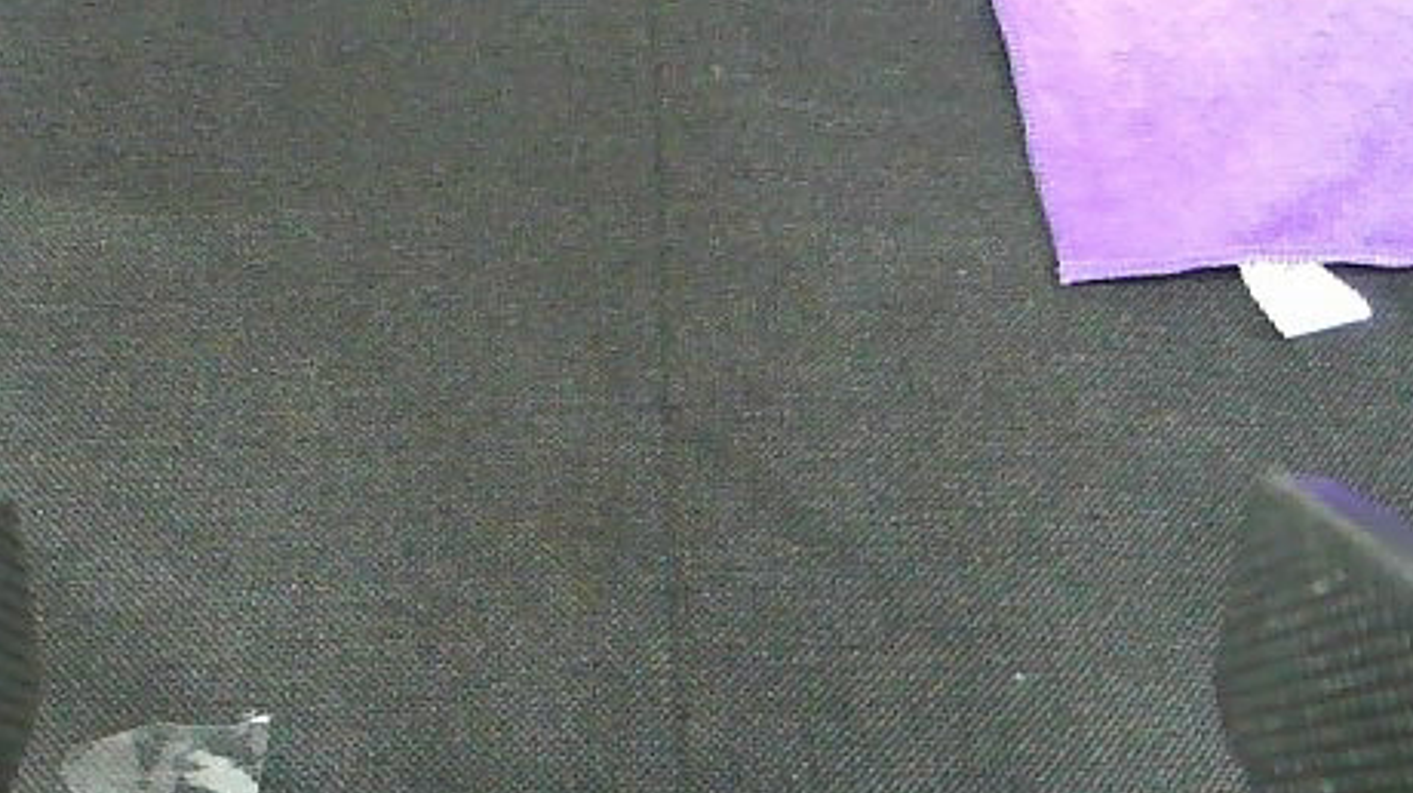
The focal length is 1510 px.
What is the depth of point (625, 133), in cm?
43.7
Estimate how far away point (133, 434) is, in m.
0.374
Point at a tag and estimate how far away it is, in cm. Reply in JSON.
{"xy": [1307, 299], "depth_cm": 40.4}
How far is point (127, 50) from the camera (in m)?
0.455
